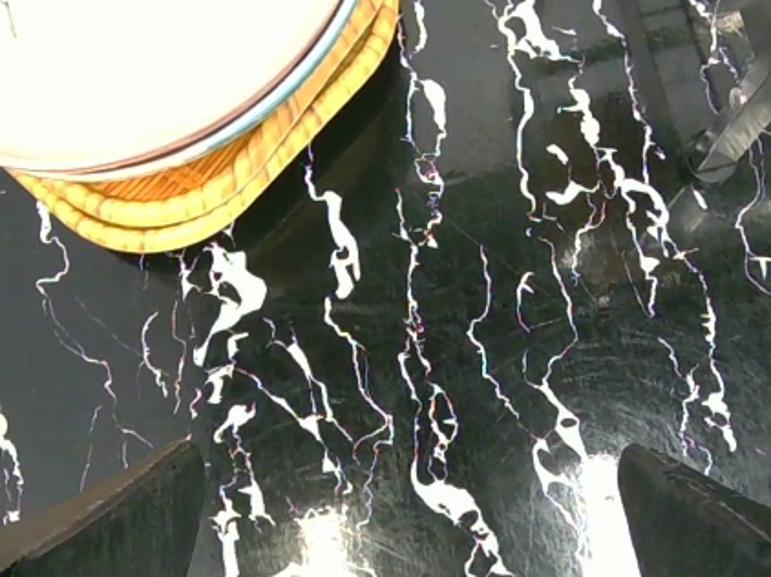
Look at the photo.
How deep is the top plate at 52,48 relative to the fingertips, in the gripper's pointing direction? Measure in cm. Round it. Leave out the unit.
18
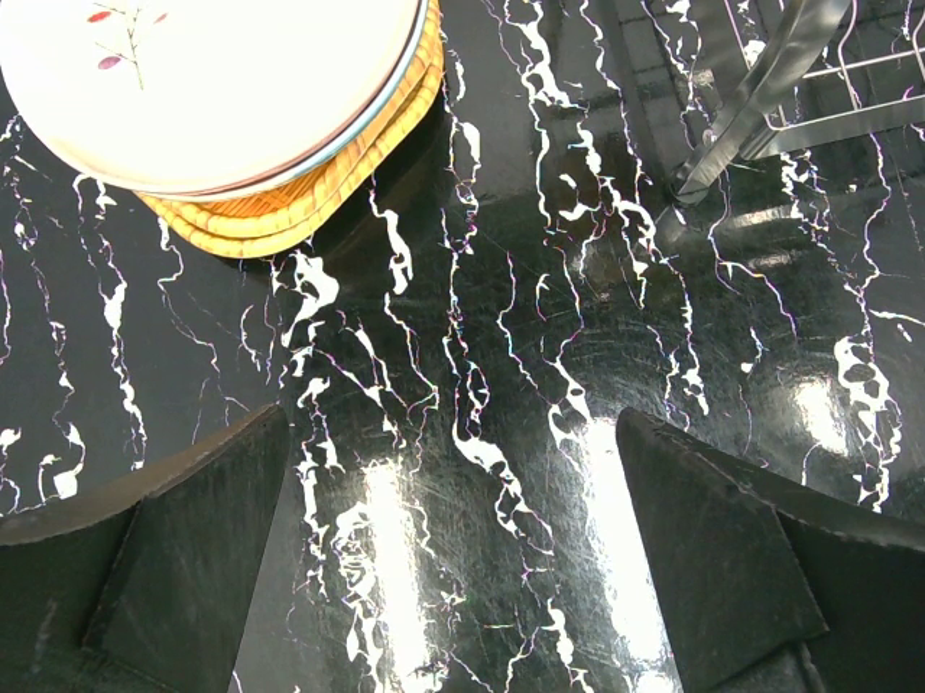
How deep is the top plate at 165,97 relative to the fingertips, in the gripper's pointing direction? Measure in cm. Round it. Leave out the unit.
18
